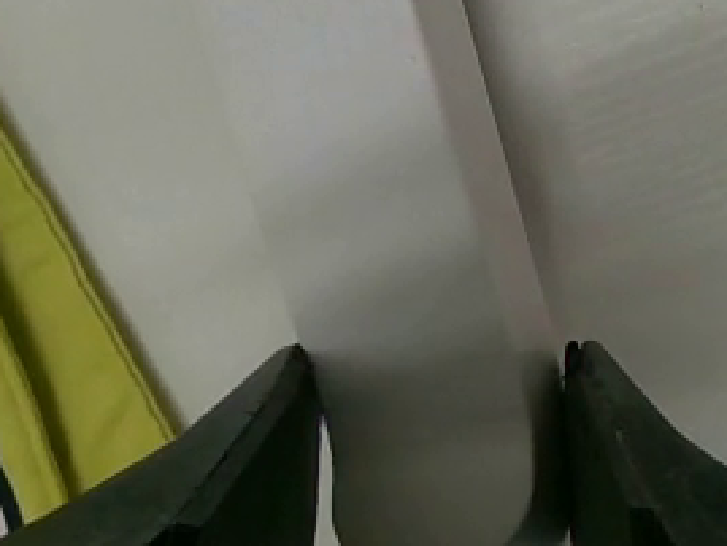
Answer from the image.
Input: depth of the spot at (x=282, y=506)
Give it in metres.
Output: The camera is 0.112 metres from the spot at (x=282, y=506).
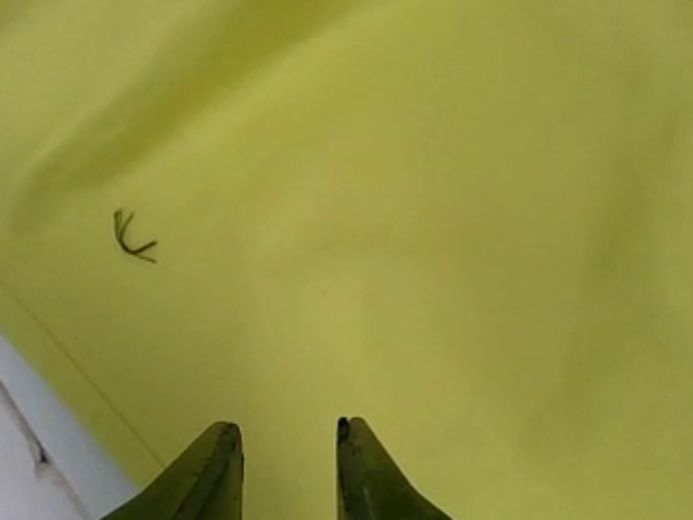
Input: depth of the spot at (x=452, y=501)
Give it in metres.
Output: The camera is 0.258 metres from the spot at (x=452, y=501).
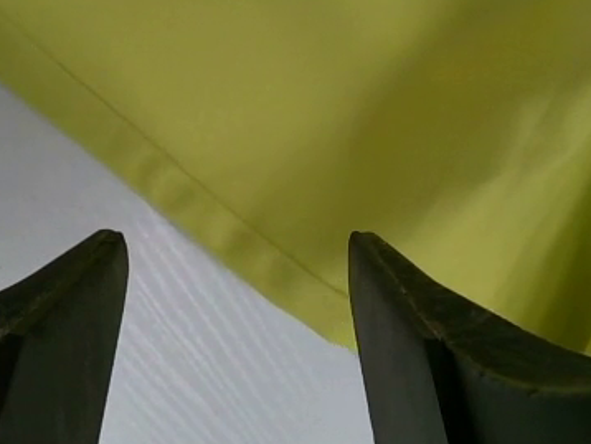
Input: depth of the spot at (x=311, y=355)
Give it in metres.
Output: The camera is 0.248 metres from the spot at (x=311, y=355).
